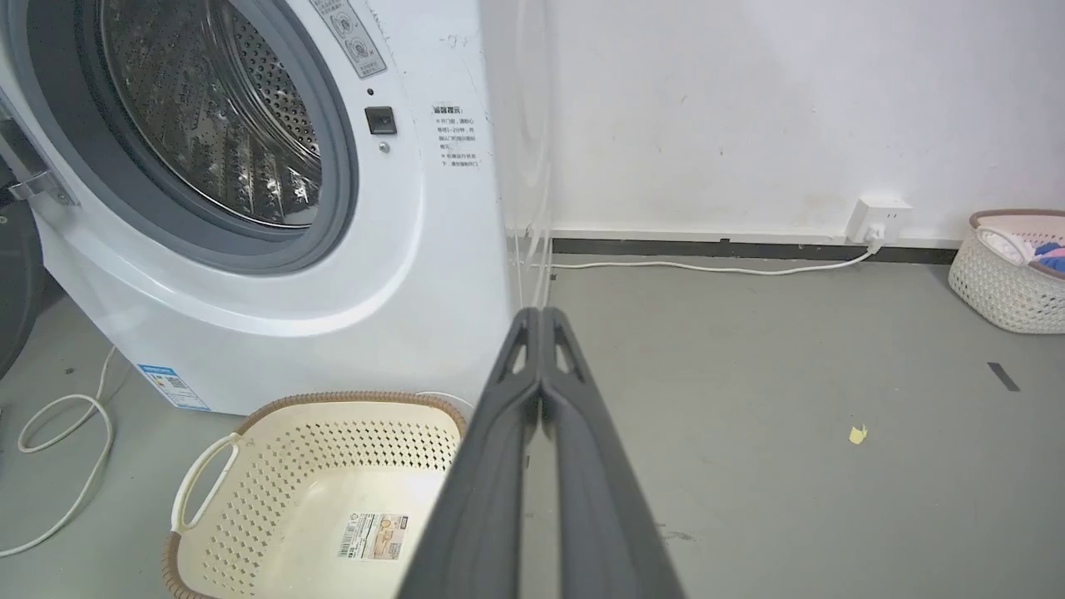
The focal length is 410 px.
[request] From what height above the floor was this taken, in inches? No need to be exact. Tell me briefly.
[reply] The lens's height over the floor is 23 inches.
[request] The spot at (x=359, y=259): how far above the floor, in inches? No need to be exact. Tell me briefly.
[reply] The spot at (x=359, y=259) is 13 inches above the floor.
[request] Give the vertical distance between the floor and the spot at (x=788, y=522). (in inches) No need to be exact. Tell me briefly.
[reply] Relative to the floor, the height of the spot at (x=788, y=522) is 0 inches.
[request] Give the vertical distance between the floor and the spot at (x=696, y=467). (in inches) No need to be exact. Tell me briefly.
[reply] The spot at (x=696, y=467) is 0 inches above the floor.
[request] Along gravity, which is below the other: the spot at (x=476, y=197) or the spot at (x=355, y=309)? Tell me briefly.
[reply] Of the spot at (x=476, y=197) and the spot at (x=355, y=309), the spot at (x=355, y=309) is lower.
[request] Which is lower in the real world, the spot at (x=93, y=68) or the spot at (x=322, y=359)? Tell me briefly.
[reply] The one that's lower is the spot at (x=322, y=359).
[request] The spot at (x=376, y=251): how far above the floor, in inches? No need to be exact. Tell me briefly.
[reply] Relative to the floor, the height of the spot at (x=376, y=251) is 14 inches.
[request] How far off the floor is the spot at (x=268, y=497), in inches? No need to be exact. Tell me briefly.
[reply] Measured up from the floor, the spot at (x=268, y=497) is at 2 inches.
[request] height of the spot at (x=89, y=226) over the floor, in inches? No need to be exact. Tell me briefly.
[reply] Relative to the floor, the height of the spot at (x=89, y=226) is 15 inches.
